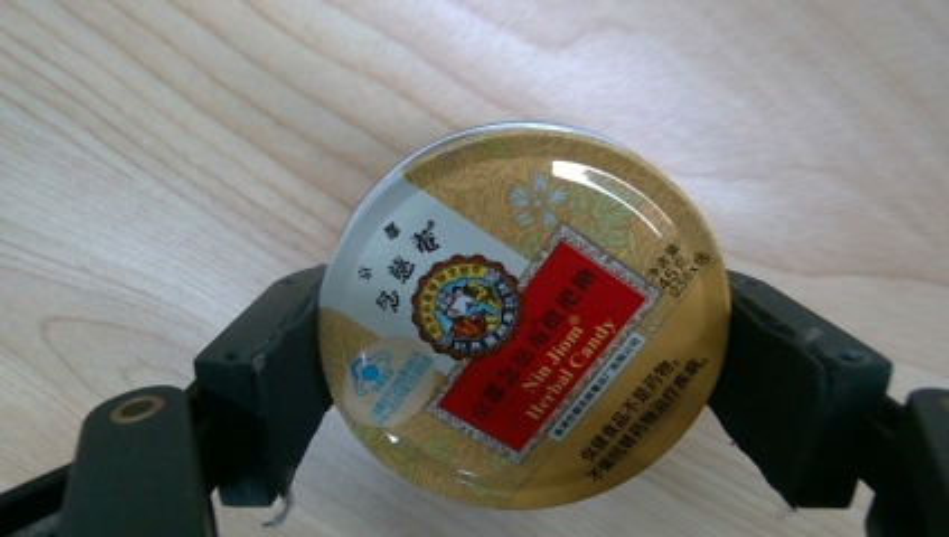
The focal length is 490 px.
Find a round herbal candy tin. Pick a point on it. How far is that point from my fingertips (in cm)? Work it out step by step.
Where the fingertips would meet: at (512, 296), depth ≈ 11.2 cm
Round herbal candy tin: at (524, 298), depth ≈ 6.9 cm
Ahead = object depth − fingertip depth = 6.9 − 11.2 = -4.3 cm
Right of the fingertips ≈ -0.2 cm
Down from the fingertips ≈ -0.2 cm
Straight-line distance = √(ahead² + right² + down²) = √((-4.3)² + (-0.2)² + (-0.2)²) = 4.3 cm
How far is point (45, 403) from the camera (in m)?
0.120
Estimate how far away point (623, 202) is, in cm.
6.6
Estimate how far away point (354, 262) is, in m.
0.068
